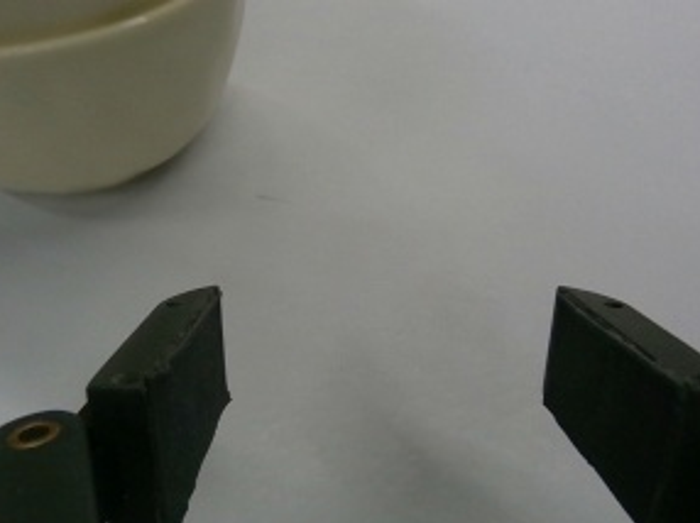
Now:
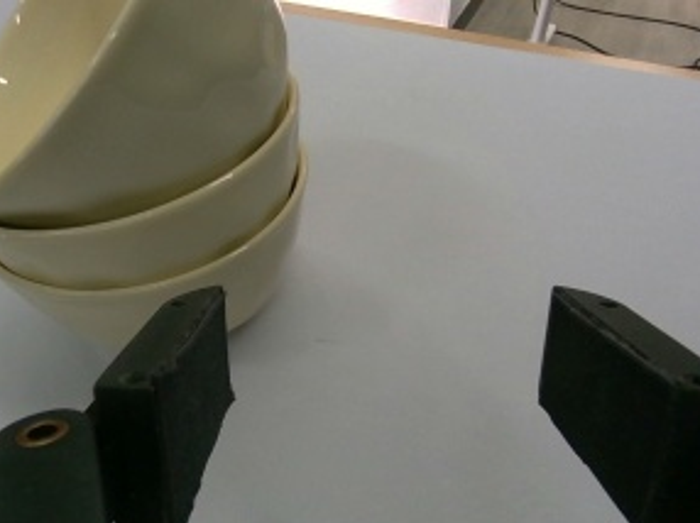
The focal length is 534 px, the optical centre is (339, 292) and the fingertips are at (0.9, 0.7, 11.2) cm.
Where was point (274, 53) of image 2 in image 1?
out of view
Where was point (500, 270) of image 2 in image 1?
[478, 136]
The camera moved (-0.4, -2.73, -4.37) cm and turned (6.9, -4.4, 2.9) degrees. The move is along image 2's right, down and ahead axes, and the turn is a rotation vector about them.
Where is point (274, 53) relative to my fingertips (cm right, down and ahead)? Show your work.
In image 1: out of view, so can't triangulate
Estimated depth ≈ 15.7 cm
Right of the camera = (x - centre x) * depth / focal length = (274 - 339) * 15.7 / 534 = -1.9 cm
Down from the camera = (y - centre y) * depth / focal length = (53 - 292) * 15.7 / 534 = -7.0 cm
From the fingertips = (right, down, depth) - fingertips = (-1.9, -7.0, 15.7) - (0.9, 0.7, 11.2) = (-2.8, -7.7, 4.5) cm
Is that point where the fingertips would close? no
